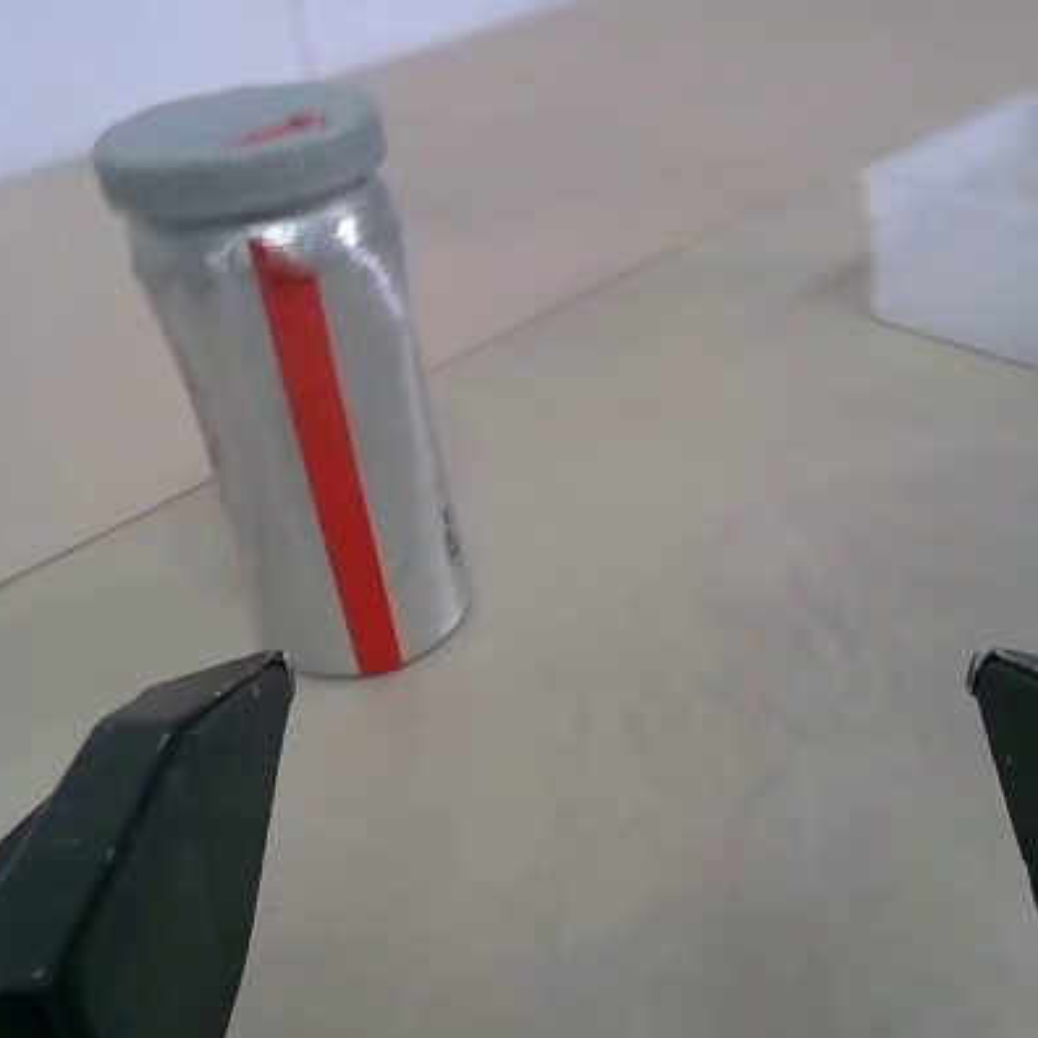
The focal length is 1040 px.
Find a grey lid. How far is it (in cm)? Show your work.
Position in the image: (247, 150)
Edges: (98, 173), (381, 132)
Apparent size = sqrt((381 - 98)^2 + (173 - 132)^2) = 286 px
Physical size: about 4.6 cm
Distance from the camera = focal length * physical size / apparent size = 1040 * 4.6 / 286 = 16.7 cm
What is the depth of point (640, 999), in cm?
16.3
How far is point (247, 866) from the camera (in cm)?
8.8
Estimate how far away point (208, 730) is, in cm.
7.9
